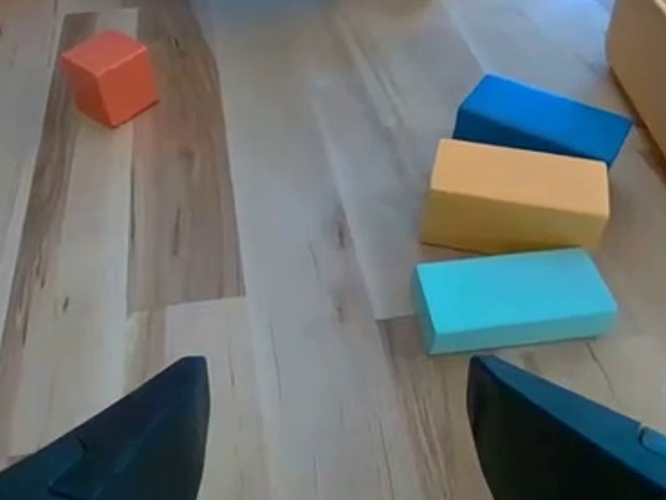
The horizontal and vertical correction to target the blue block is 9 cm to the right and 3 cm up.
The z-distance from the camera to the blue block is 23 cm.
